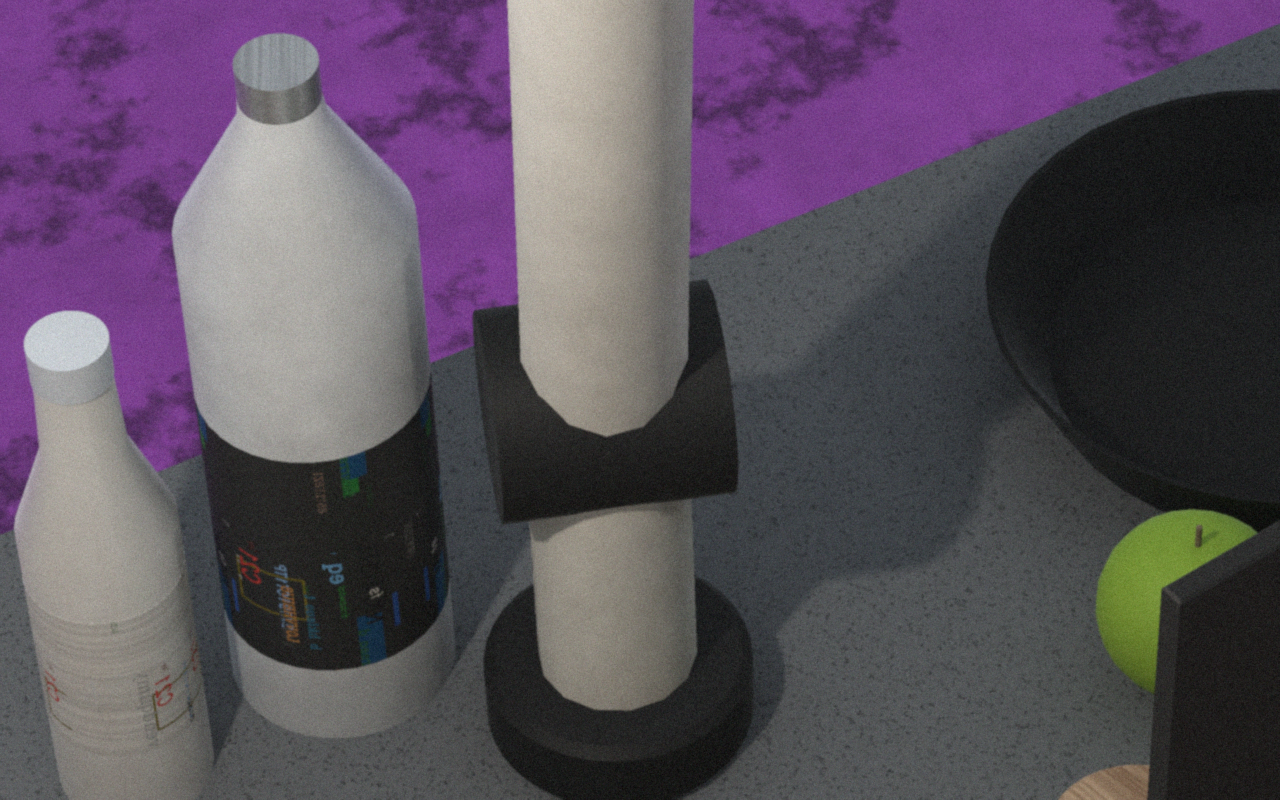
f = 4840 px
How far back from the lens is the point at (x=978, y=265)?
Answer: 2.04 m
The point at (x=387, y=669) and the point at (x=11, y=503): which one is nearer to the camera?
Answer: the point at (x=387, y=669)
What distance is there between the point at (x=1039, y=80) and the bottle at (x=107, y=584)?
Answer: 1.84 m
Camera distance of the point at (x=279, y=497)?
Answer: 1.78 m
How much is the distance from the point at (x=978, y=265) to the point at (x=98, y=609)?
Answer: 0.46 m
